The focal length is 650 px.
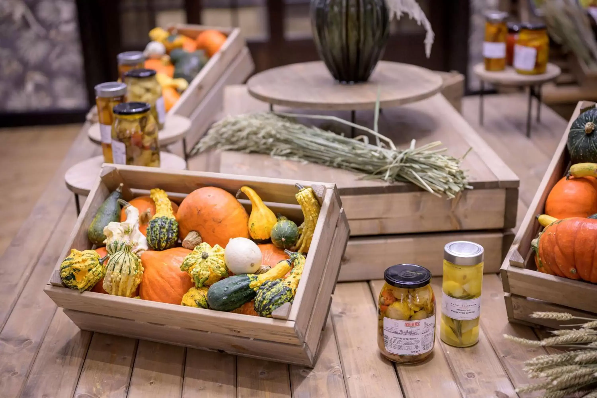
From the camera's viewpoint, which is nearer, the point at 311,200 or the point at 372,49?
the point at 311,200

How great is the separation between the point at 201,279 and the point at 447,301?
24.6 inches

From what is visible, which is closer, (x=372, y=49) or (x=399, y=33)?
(x=372, y=49)

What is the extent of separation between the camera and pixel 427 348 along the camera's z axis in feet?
5.32

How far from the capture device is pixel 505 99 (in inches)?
158

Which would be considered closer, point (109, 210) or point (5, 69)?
point (109, 210)

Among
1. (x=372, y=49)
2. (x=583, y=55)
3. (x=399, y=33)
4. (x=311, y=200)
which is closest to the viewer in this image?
(x=311, y=200)

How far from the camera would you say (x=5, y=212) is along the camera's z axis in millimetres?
3211

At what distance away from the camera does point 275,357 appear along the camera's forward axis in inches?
64.7

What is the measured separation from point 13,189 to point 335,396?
2.56 meters

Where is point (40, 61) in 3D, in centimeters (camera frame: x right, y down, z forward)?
(-173, -93, 437)

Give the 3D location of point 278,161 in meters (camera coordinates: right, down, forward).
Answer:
(-0.07, -0.14, 2.33)

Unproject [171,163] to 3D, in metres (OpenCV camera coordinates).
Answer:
(-0.43, -0.12, 2.23)

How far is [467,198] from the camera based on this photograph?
2051 mm

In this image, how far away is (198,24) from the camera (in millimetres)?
4531

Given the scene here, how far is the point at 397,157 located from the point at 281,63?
271 cm

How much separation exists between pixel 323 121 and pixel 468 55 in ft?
7.36

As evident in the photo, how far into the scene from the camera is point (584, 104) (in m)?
2.01

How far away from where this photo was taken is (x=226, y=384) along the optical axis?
1.62m

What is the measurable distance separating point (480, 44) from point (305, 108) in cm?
243

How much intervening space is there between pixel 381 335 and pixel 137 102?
105 centimetres

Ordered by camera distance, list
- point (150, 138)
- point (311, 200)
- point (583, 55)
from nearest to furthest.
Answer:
point (311, 200)
point (150, 138)
point (583, 55)

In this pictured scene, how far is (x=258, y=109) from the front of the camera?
3.00 metres
